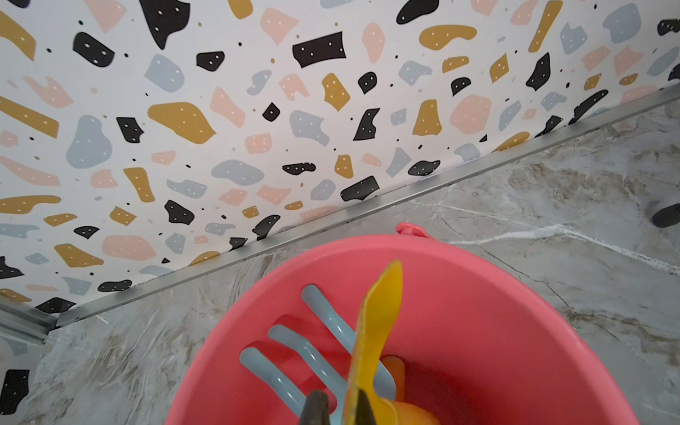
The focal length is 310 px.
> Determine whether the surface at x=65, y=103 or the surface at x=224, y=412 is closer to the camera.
the surface at x=224, y=412
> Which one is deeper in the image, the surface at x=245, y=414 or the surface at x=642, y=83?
the surface at x=642, y=83
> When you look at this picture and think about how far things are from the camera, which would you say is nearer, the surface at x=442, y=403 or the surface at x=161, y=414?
the surface at x=442, y=403
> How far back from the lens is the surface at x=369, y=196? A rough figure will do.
~47 cm
